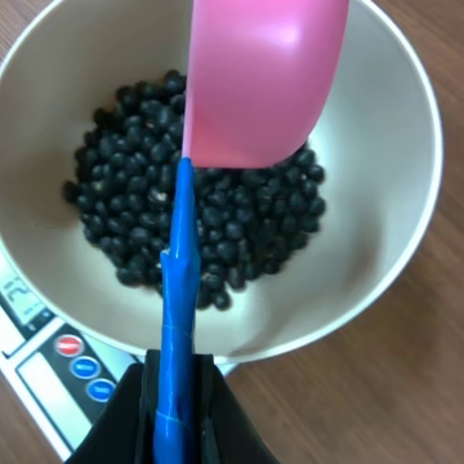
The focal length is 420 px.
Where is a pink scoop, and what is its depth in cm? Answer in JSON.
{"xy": [264, 47], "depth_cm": 10.3}
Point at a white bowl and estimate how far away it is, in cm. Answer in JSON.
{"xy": [96, 45], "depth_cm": 19.3}
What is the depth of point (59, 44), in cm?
18.0
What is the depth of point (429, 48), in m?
0.267
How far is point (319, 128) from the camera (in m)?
0.208
